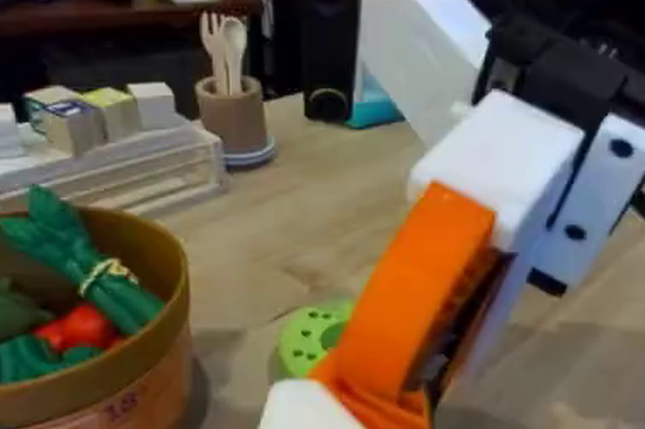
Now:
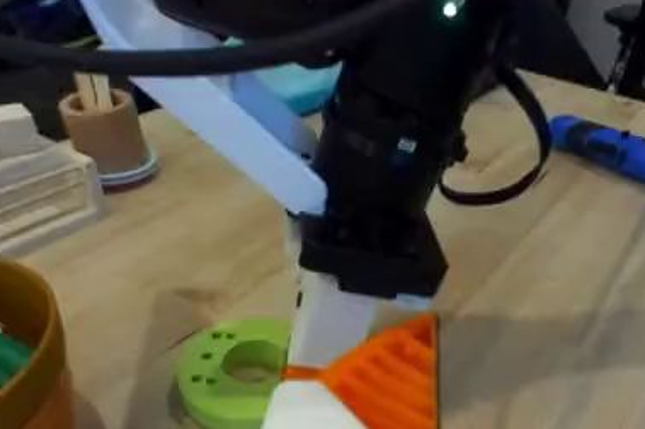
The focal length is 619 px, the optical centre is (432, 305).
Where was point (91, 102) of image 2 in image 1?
[223, 87]
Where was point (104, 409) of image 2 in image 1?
[211, 368]
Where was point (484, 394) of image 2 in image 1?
[566, 403]
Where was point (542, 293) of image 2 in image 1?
[633, 312]
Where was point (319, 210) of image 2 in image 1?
hidden
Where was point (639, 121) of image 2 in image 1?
out of view
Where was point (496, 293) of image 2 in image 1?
[586, 307]
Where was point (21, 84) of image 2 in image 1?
[150, 67]
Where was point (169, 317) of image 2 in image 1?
[274, 292]
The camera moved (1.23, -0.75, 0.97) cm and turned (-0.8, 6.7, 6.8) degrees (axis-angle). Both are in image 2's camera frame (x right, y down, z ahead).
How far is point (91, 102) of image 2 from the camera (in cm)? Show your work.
Match in image 1: (223, 87)
Lens distortion: small
Corrected for the turn = (223, 87) rotated by (0.8, -6.7, -6.8) degrees = (111, 98)
Shift in x = 111 - 91 = 20 px
Pixels from centre = 111 - 432 = -321 px
Depth = (focal length * move right - pixels from centre * move ahead) / shift = (619 * 1.23 - (-321) * 0.97) / 20 = (761.37 - (-311.37)) / 20 = 1072.74 / 20 = 53.6 cm
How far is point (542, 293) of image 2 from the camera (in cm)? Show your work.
Match in image 1: (633, 312)
Lens distortion: small
Corrected for the turn = (633, 312) rotated by (0.8, -6.7, -6.8) degrees = (555, 284)
Shift in x = 555 - 542 = 13 px
Pixels from centre = 555 - 432 = 123 px
Depth = (focal length * move right - pixels from centre * move ahead) / shift = (619 * 1.23 - 123 * 0.97) / 13 = (761.37 - 119.31) / 13 = 642.06 / 13 = 49.4 cm
